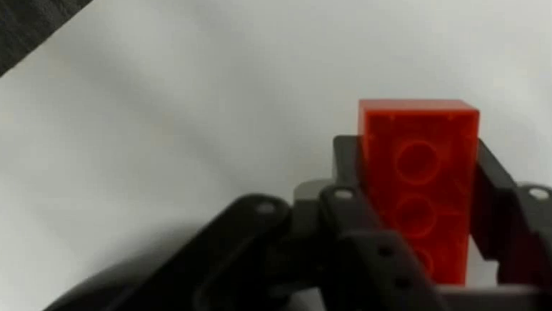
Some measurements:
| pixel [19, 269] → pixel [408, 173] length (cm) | 24 |
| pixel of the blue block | Not found. |
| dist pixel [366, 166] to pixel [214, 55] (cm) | 14 |
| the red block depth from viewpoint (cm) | 15 |
